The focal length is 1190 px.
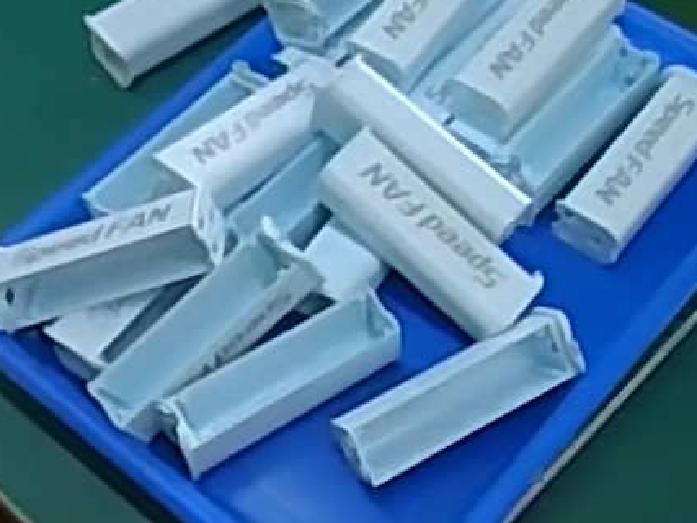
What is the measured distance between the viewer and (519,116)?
53.6cm

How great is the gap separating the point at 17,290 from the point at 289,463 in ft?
0.464

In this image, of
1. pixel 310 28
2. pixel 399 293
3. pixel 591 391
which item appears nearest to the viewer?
pixel 591 391

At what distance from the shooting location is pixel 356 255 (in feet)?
1.703

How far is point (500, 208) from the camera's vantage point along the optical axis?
0.501m

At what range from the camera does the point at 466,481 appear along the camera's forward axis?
0.469 metres

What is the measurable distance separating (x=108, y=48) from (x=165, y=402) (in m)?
0.213

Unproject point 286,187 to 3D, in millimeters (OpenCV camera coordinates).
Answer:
(-27, -32, 529)

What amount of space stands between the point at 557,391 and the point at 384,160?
0.396ft

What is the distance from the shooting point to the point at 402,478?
47.0cm

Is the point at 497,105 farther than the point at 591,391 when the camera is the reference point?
Yes

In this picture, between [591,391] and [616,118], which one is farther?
[616,118]

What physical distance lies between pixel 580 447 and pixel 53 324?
0.744ft

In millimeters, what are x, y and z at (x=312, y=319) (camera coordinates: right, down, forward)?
(-15, 25, 501)

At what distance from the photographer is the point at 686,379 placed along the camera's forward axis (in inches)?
19.88

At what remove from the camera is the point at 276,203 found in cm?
52.6

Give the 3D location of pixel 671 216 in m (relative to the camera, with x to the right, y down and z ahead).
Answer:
(0.146, -0.020, 0.536)

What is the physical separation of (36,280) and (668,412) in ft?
0.911

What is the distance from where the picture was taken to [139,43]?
24.00 inches

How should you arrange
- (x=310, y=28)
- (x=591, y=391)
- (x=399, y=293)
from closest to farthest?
(x=591, y=391) < (x=399, y=293) < (x=310, y=28)

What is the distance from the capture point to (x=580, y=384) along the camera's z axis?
47.7 centimetres

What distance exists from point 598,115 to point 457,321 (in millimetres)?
121

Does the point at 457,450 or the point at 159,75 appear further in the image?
the point at 159,75
